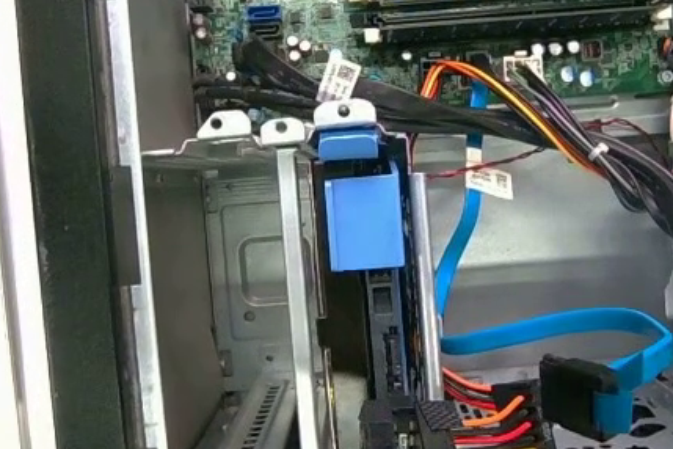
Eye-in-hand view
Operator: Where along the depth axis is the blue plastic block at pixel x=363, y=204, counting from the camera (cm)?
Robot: 17.6
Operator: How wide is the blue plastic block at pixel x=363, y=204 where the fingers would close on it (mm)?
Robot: 21
